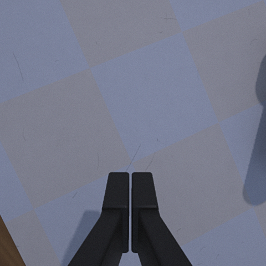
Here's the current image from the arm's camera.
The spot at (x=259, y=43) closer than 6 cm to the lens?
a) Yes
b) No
b

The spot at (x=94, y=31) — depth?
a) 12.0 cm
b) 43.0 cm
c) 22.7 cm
a

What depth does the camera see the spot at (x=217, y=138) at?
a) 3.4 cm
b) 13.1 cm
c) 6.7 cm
b

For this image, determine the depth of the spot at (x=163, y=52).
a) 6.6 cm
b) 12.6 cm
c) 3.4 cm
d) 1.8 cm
b

